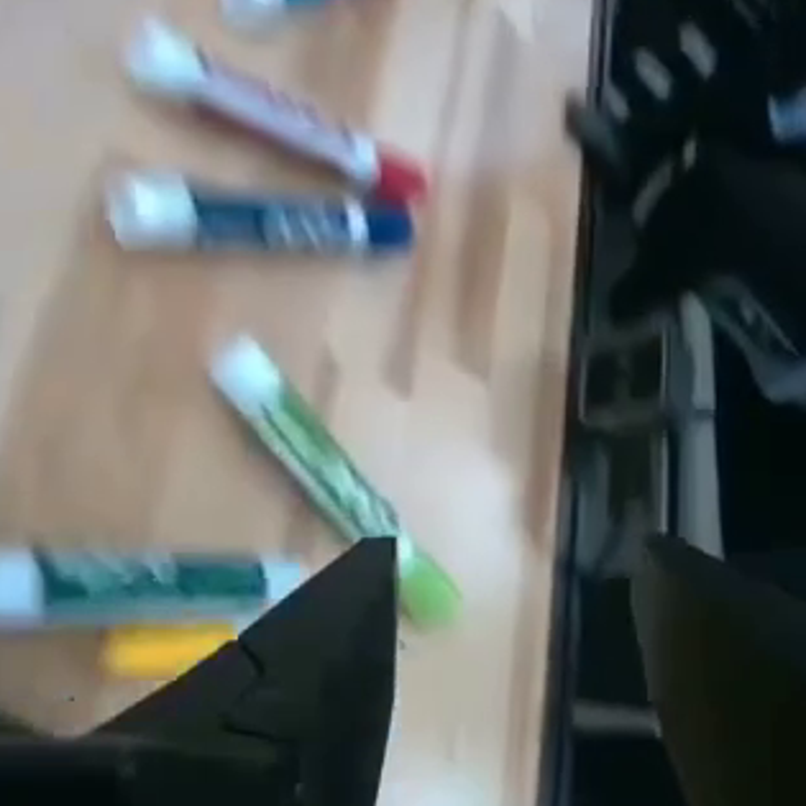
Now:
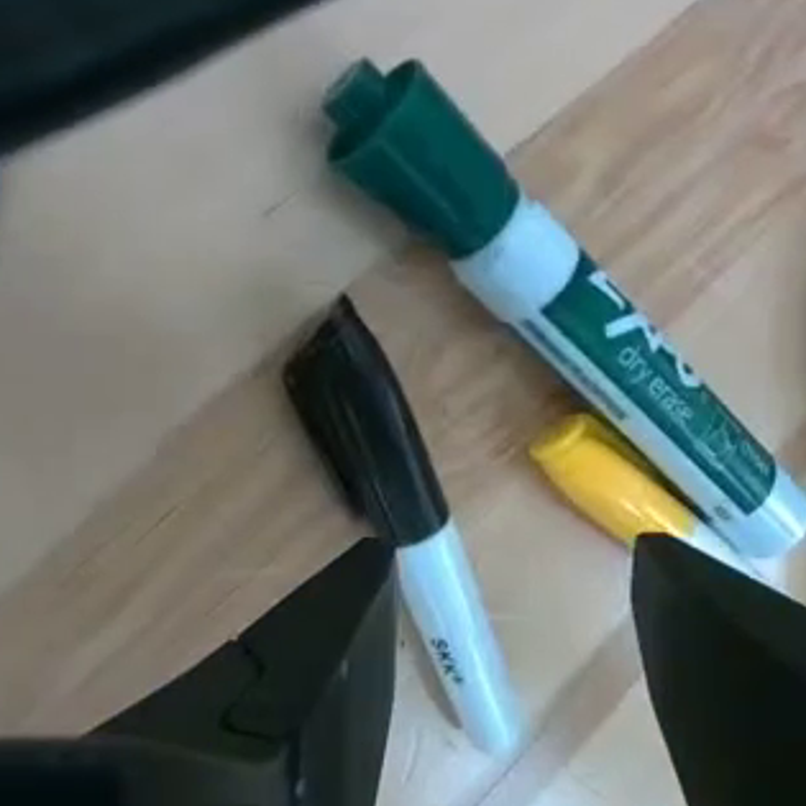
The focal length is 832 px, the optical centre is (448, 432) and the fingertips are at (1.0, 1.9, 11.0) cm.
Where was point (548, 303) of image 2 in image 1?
[44, 602]
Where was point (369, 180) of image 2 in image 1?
out of view
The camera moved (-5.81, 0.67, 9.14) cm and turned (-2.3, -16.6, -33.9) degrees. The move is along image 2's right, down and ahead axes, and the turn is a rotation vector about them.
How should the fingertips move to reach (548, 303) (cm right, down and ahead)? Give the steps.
Same point in image 1: (44, 602)
Lens distortion: small
Corrected for the turn = (44, 602) rotated by (2.3, 16.6, 33.9) degrees = (287, 391)
Disparity in x = 287 - 548 = -261 px
Pixels from centre = 287 - 448 = -161 px
Depth = (focal length · move right - pixels from centre · move ahead) / disparity = (832 · (-5.81) - (-161) · 9.14) / (-261) = (-4833.92 - (-1471.54)) / (-261) = -3362.38 / (-261) = 12.9 cm
Right of the camera = (x - centre x) · depth / focal length = (548 - 448) · 12.9 / 832 = 1.6 cm
Down from the camera = (y - centre y) · depth / focal length = (303 - 432) · 12.9 / 832 = -2.0 cm
Offset = (right, down, depth) - fingertips = (1.6, -2.0, 12.9) - (1.0, 1.9, 11.0) = (0.6, -3.9, 1.9) cm
Is that point where the fingertips would close? no
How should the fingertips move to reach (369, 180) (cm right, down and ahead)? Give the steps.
Same point in image 1: out of view, so can't triangulate
Depth ≈ 11.0 cm
Right of the camera = (x - centre x) · depth / focal length = (369 - 448) · 11.0 / 832 = -1.0 cm
Down from the camera = (y - centre y) · depth / focal length = (180 - 432) · 11.0 / 832 = -3.3 cm
Offset = (right, down, depth) - fingertips = (-1.0, -3.3, 11.0) - (1.0, 1.9, 11.0) = (-2.0, -5.2, 0.0) cm
Is that point where the fingertips would close? no
